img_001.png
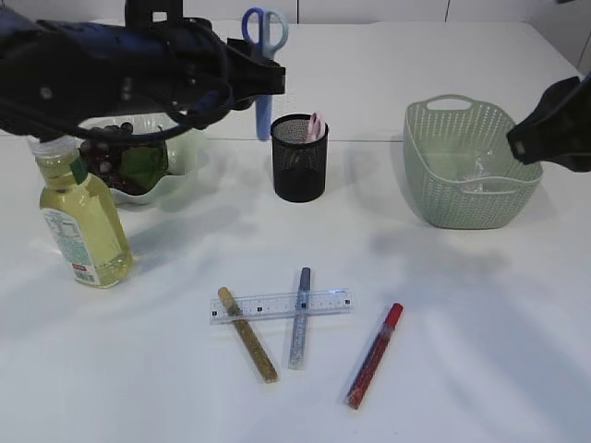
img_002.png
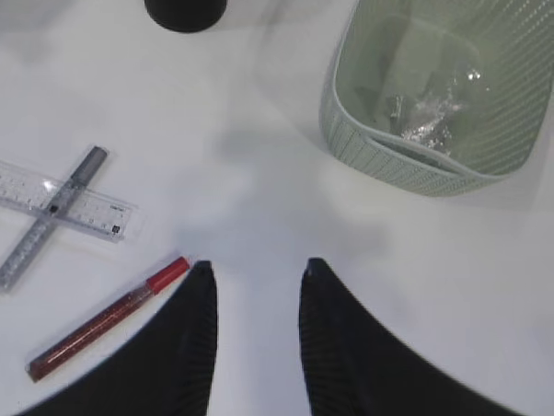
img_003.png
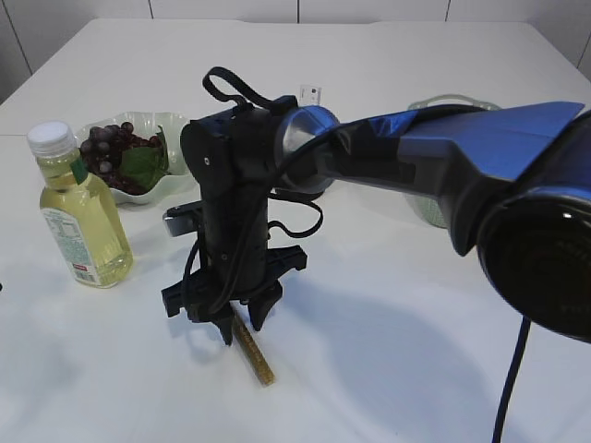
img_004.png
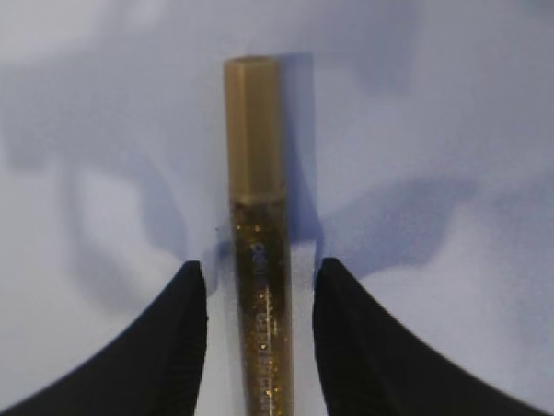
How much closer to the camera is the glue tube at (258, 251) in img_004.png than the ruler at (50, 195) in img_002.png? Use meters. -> 0.256 m
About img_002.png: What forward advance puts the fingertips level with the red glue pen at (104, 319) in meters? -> 0.159 m
